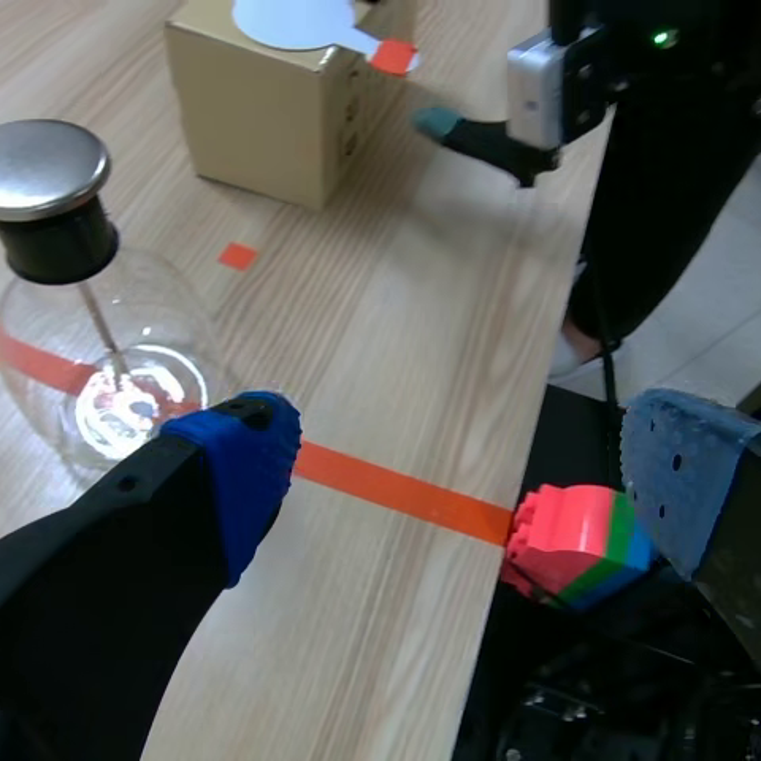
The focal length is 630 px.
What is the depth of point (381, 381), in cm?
35.6
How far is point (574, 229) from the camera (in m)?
0.44
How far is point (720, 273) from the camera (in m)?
1.50
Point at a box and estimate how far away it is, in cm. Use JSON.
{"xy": [276, 119], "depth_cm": 37.2}
